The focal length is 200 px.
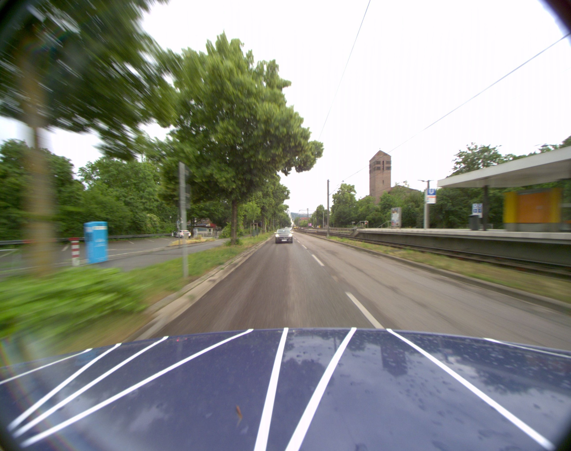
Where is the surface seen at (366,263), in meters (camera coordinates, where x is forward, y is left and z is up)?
(8.93, -3.57, -1.57)

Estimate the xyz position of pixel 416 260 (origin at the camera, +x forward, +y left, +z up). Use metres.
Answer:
(8.11, -5.27, -1.34)

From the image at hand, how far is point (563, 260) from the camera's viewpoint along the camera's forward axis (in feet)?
23.3

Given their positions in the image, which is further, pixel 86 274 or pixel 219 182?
pixel 219 182

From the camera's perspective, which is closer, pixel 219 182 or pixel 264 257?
pixel 219 182

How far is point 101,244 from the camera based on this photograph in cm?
865

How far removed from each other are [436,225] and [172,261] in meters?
50.7

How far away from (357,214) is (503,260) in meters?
65.5

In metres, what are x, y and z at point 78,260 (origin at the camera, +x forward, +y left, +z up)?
(12.56, 13.06, -2.05)

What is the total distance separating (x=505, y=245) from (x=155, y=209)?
145 feet

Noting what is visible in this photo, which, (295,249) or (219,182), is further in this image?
(295,249)

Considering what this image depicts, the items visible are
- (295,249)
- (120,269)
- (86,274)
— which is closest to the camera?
(86,274)

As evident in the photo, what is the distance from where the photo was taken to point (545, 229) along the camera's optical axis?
896 centimetres

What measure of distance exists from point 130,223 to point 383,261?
33345 millimetres

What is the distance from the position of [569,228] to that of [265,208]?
30.5 m

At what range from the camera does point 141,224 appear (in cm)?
2883

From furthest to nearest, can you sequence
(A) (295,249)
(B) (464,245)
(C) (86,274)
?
(A) (295,249), (B) (464,245), (C) (86,274)

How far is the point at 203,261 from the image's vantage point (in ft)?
27.1

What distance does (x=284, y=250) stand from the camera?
1363 centimetres

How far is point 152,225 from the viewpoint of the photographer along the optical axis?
112 feet

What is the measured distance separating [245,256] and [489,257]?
11898 millimetres

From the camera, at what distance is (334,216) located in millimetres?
78613

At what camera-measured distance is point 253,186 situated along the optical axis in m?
12.5
